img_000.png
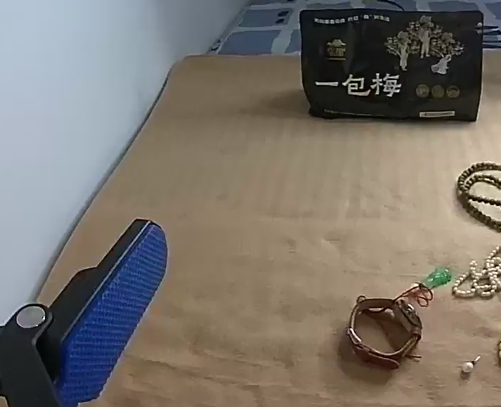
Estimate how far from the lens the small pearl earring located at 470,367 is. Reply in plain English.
The small pearl earring located at 470,367 sits 29.3 cm from the camera.

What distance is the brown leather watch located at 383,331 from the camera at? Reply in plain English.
The brown leather watch located at 383,331 lies at roughly 34.2 cm from the camera.

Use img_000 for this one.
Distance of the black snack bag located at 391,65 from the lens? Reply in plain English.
The distance between the lens and the black snack bag located at 391,65 is 50.4 cm.

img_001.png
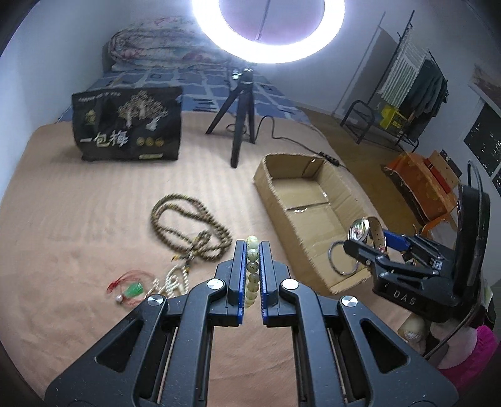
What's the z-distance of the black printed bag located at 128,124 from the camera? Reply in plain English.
The distance between the camera and the black printed bag located at 128,124 comes out to 28.6 cm.

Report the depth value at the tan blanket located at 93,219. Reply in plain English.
From the look of it, the tan blanket located at 93,219 is 23.2 cm from the camera.

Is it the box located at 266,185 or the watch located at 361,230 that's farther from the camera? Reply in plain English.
Between the box located at 266,185 and the watch located at 361,230, the more distant from the lens is the box.

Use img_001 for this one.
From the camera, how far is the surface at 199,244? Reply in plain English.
The distance between the camera and the surface at 199,244 comes out to 25.7 cm.

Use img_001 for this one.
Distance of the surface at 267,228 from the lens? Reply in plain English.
From where the picture was taken, the surface at 267,228 is about 32.2 cm away.

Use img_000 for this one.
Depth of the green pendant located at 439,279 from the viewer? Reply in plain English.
Along the camera's viewing axis, the green pendant located at 439,279 is 36.2 cm out.

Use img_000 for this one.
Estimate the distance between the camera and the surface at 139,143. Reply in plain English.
Along the camera's viewing axis, the surface at 139,143 is 60.6 cm out.

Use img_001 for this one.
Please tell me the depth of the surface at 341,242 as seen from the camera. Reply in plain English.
Relative to the camera, the surface at 341,242 sits at a depth of 33.4 cm.

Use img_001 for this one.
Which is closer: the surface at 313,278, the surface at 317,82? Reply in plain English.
Between the surface at 313,278 and the surface at 317,82, the one more in the foreground is the surface at 313,278.

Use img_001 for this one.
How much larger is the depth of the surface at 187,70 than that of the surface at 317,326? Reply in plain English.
The front-to-back separation from the surface at 317,326 back to the surface at 187,70 is 77.9 cm.

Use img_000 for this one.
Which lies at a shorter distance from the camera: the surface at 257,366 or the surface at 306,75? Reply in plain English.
Of the surface at 257,366 and the surface at 306,75, the shallower in depth is the surface at 257,366.

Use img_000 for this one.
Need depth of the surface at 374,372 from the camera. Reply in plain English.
The estimated depth of the surface at 374,372 from the camera is 31.9 cm.

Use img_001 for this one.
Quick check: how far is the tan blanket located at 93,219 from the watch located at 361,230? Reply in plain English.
The real-world distance between the tan blanket located at 93,219 and the watch located at 361,230 is approximately 37.4 cm.

